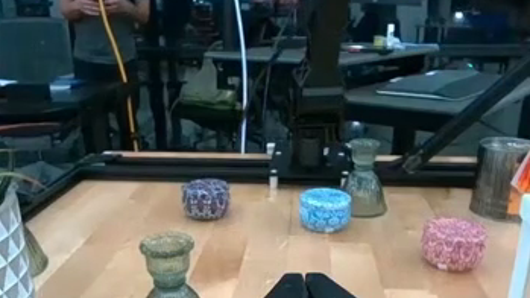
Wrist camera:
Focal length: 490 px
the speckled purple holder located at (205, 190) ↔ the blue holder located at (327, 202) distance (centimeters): 15.6
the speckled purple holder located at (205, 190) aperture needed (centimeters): 5.8
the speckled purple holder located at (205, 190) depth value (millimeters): 630
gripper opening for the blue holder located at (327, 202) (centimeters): 6.0
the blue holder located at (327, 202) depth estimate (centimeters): 59.0
